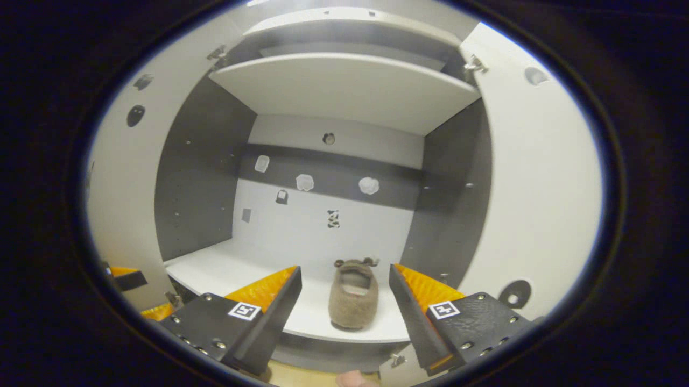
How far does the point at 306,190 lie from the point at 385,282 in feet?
1.08

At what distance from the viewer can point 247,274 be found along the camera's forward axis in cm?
28.3

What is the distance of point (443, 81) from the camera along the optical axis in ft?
0.56

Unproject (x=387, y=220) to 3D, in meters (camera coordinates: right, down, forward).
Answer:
(0.105, 0.063, 0.417)

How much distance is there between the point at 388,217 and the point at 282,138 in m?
0.36

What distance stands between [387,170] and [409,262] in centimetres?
25.5

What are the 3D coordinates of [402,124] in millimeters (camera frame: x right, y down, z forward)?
(139, -204, 370)

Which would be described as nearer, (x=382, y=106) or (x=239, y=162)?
(x=382, y=106)

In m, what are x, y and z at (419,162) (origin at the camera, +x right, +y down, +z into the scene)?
(0.191, -0.105, 0.407)

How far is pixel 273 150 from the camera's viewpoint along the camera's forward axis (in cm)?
41.1

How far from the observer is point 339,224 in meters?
0.42

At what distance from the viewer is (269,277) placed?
11.1 centimetres

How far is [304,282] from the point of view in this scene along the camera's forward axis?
317 millimetres

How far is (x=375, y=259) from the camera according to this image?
0.42 meters

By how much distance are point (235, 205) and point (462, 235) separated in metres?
0.53

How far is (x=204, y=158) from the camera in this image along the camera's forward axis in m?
0.26

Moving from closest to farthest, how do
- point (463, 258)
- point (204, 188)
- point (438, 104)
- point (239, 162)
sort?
point (463, 258), point (438, 104), point (204, 188), point (239, 162)

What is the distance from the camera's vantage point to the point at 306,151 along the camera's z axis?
0.41m

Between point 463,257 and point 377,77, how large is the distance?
324mm

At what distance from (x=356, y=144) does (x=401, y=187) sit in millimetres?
167

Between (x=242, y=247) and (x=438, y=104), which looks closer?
(x=438, y=104)

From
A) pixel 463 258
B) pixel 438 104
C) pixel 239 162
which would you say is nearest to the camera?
pixel 463 258

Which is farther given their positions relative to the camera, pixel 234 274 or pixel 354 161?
pixel 354 161
